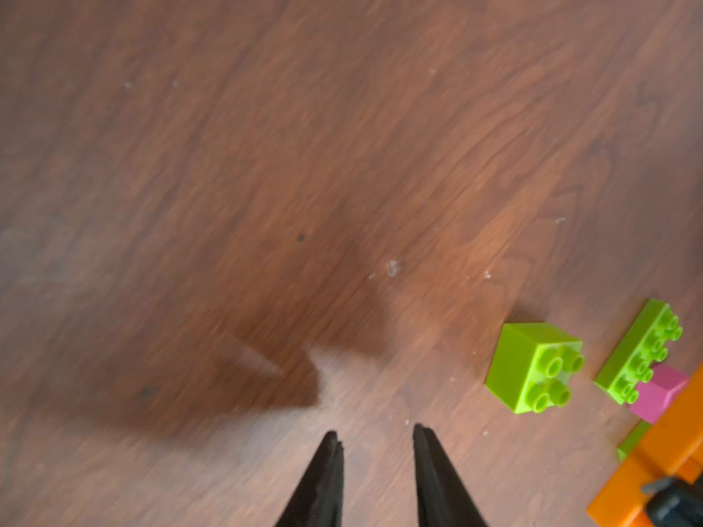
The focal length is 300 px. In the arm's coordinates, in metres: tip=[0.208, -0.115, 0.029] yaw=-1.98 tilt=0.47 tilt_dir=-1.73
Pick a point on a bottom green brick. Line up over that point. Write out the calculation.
Bottom green brick: at (538, 357)
Where the gripper would land: (357, 395)
Gap right in the picture ~ 0.075 m
Gap up in the picture ~ 0.004 m
Picture right, in the arm's axes = (cos(yaw), sin(yaw)) = (cos(-1.98), sin(-1.98)) = (-0.398, -0.917)
Picture up, in the arm's axes = (-sin(yaw), cos(yaw)) = (0.917, -0.398)
Move = gap right * picture right + gap up * picture up = 0.075 * (-0.398, -0.917) + 0.004 * (0.917, -0.398) = (-0.026, -0.070) m
Target = tip + move = (0.208, -0.115) + (-0.026, -0.070) = (0.182, -0.185) m
Length of the move = sqrt((-0.026)**2 + (-0.070)**2) = 0.075 m
Lined up to begin with (within 0.02 m)? 0.075 >= 0.02, so no
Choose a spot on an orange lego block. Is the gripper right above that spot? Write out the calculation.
Orange lego block: at (685, 445)
Where the gripper would land: (357, 395)
Gap right in the picture ~ 0.103 m
Gap up in the picture ~ -0.013 m
Picture right, in the arm's axes = (cos(yaw), sin(yaw)) = (cos(-1.98), sin(-1.98)) = (-0.398, -0.917)
Picture up, in the arm's axes = (-sin(yaw), cos(yaw)) = (0.917, -0.398)
Move = gap right * picture right + gap up * picture up = 0.103 * (-0.398, -0.917) + (-0.013) * (0.917, -0.398) = (-0.053, -0.089) m
Target = tip + move = (0.208, -0.115) + (-0.053, -0.089) = (0.155, -0.204) m
Length of the move = sqrt((-0.053)**2 + (-0.089)**2) = 0.104 m
Lined up (within 0.02 m)? 0.104 >= 0.02, so no
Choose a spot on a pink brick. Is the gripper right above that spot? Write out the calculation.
Pink brick: at (658, 392)
Where the gripper would land: (357, 395)
Gap right in the picture ~ 0.222 m
Gap up in the picture ~ -0.070 m
Picture right, in the arm's axes = (cos(yaw), sin(yaw)) = (cos(-1.98), sin(-1.98)) = (-0.398, -0.917)
Picture up, in the arm's axes = (-sin(yaw), cos(yaw)) = (0.917, -0.398)
Move = gap right * picture right + gap up * picture up = 0.222 * (-0.398, -0.917) + (-0.070) * (0.917, -0.398) = (-0.153, -0.176) m
Target = tip + move = (0.208, -0.115) + (-0.153, -0.176) = (0.055, -0.291) m
Length of the move = sqrt((-0.153)**2 + (-0.176)**2) = 0.233 m
Lined up (within 0.02 m)? 0.233 >= 0.02, so no
